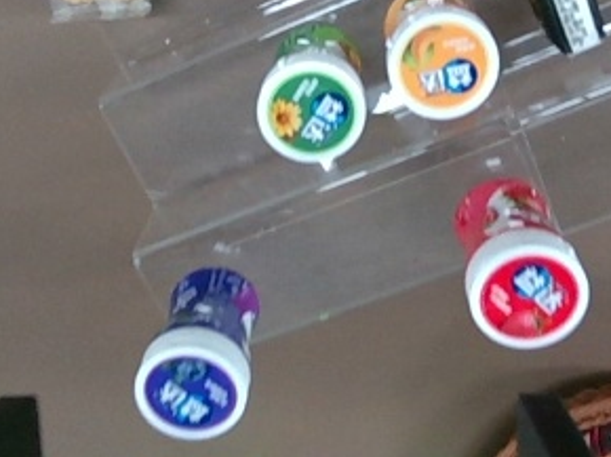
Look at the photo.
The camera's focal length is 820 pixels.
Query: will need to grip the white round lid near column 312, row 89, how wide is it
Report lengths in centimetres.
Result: 5.4
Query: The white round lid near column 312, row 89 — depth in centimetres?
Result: 40.2
